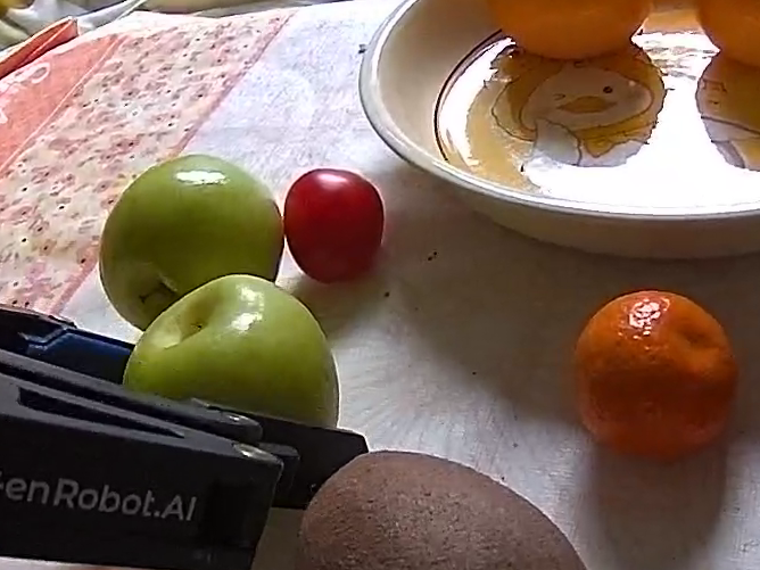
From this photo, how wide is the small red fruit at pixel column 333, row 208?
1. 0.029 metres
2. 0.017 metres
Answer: 1
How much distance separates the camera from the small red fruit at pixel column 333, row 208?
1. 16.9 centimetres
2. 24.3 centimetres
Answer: 2
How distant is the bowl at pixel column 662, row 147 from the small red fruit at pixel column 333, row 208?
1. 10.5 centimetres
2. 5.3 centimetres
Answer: 1
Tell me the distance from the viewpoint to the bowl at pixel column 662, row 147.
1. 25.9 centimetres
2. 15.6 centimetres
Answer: 1
